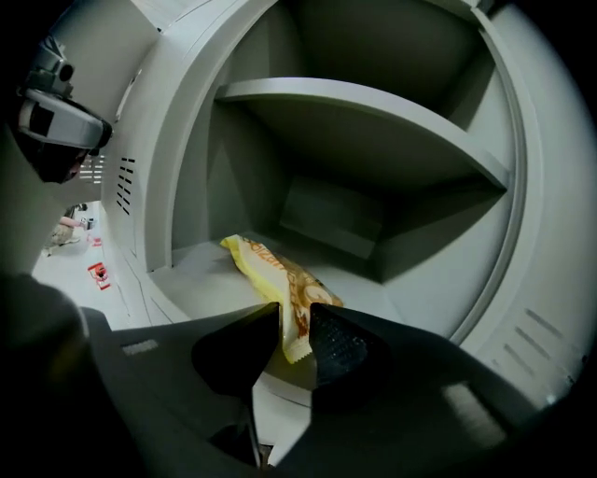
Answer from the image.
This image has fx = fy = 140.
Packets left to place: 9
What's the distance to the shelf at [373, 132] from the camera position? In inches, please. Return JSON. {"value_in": 4.5}
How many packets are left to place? 9 packets
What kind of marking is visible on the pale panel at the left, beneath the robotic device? Rows of dark slots
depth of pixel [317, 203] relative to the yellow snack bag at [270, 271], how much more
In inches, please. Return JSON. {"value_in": 12.6}
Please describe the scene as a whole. The view is a wide-angle image with dark corners, looking past two black gripper fingers into a grey, shelved compartment. A crinkled packet in yellow, white and brown is positioned between the fingertips. At the left, part of another robotic device and a bright area with red markings can be seen.
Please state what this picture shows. A gripper holds a yellow and white packet in front of a grey compartment with a curved opening.
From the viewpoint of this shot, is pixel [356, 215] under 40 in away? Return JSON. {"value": true}
